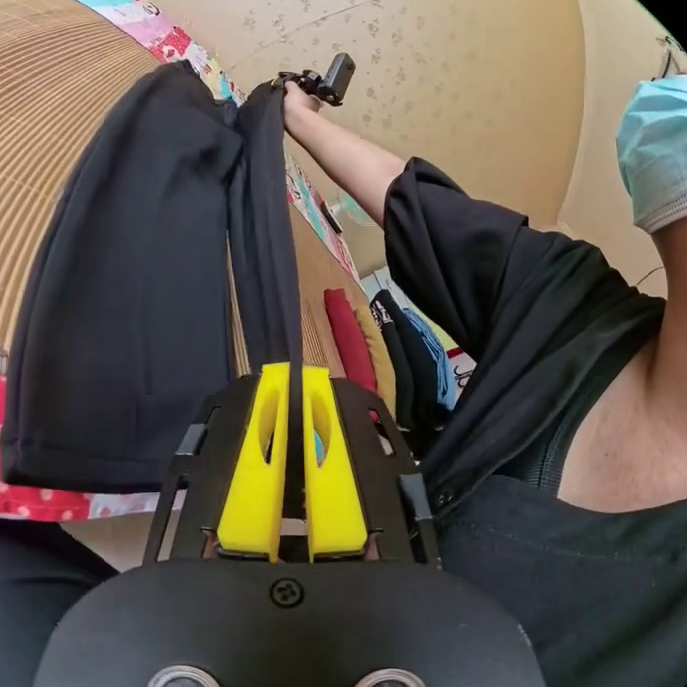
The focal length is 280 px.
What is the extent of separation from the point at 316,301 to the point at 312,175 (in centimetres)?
147.6

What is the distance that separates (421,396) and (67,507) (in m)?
0.781

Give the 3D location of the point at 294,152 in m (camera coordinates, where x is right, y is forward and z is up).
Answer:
(-0.278, 1.620, 1.266)

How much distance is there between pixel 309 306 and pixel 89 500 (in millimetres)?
668

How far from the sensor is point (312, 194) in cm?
172.6

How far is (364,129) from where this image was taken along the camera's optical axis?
1618 millimetres

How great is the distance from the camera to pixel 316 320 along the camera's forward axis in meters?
0.749

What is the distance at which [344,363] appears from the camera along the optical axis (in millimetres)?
791

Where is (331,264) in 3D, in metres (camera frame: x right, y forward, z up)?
(-0.050, 1.268, 0.361)

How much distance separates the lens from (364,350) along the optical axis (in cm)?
80.4

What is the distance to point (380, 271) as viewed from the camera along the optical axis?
2974 millimetres

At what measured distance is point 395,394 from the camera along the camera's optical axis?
2.598 ft

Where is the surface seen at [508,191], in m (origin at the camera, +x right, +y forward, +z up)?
(1.703, 2.418, 1.551)

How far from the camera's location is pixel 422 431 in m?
0.875

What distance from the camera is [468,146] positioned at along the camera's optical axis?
6.200 feet
